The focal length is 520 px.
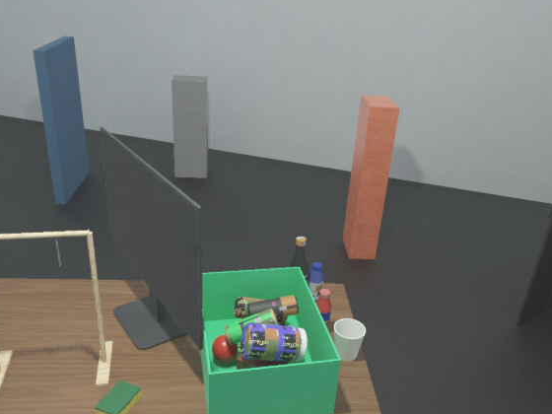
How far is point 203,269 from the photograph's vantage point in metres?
2.909

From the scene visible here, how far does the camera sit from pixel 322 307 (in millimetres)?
1465

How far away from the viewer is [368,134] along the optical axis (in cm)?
276.2

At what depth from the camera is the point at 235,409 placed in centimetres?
117.7

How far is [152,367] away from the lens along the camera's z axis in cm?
136.3

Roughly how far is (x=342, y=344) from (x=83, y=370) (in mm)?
680

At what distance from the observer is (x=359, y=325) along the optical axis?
1.436m

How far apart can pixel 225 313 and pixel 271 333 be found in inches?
14.08

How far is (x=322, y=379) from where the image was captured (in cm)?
119.1

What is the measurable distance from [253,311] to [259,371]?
0.250 m

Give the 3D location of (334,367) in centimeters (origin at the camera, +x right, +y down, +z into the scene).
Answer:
(13.5, 36.8, 118.2)

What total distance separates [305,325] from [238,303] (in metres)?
0.204

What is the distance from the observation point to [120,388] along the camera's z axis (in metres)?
1.250

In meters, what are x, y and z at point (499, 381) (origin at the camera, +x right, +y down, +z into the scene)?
(0.973, 0.763, 2.226)

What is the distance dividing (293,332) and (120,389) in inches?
17.19

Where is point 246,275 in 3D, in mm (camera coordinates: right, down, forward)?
(-84, 199, 1499)

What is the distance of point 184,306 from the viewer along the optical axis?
127.6 centimetres

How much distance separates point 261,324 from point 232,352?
17.5 centimetres
